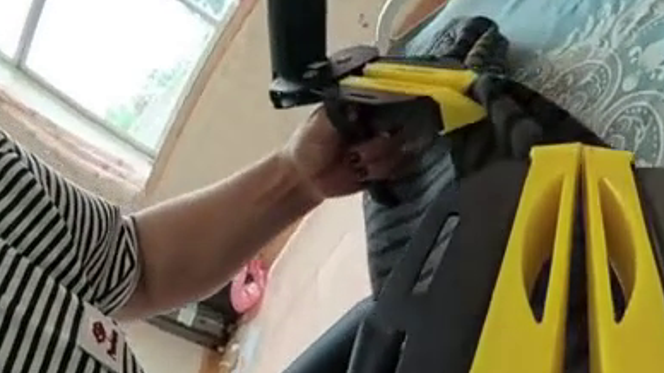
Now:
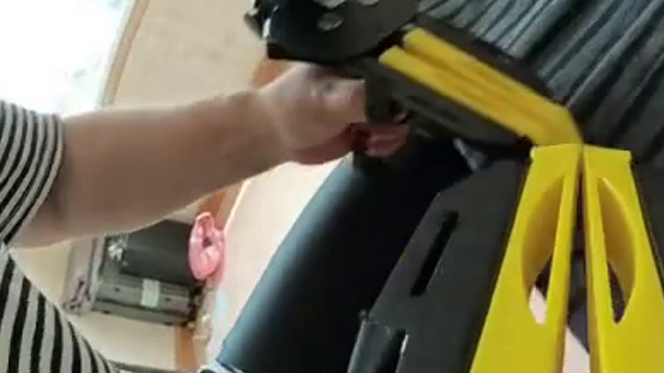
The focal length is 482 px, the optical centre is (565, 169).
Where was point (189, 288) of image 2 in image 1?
[225, 315]
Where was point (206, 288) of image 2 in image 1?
[241, 320]
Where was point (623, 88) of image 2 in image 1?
out of view
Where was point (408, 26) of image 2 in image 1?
moved
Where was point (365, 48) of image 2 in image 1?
moved
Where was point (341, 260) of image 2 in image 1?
out of view
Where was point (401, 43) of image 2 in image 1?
moved
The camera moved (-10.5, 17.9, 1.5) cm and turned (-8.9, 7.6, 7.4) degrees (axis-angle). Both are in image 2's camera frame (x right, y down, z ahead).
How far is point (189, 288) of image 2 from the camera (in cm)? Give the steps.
Same point in image 1: (225, 315)
Lens distortion: too large to triangulate
Depth ≈ 267.3 cm
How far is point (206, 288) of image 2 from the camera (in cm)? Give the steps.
Same point in image 1: (241, 320)
Lens distortion: too large to triangulate
Depth ≈ 267.0 cm
